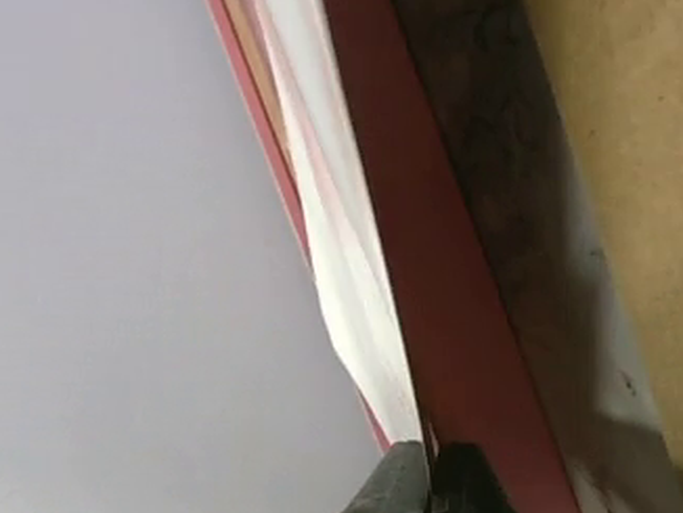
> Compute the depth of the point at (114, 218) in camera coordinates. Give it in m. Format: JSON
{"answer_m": 0.818}
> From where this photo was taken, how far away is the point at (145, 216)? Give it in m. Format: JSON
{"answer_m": 0.819}
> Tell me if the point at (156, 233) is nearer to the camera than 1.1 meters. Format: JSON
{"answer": true}
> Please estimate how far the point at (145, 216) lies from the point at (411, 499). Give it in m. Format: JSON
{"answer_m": 0.739}
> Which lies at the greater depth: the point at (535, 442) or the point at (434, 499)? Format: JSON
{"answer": "point at (535, 442)"}
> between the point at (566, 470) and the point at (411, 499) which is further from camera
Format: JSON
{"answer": "point at (566, 470)"}
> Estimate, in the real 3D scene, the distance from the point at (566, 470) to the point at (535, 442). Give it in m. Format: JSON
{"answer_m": 0.008}
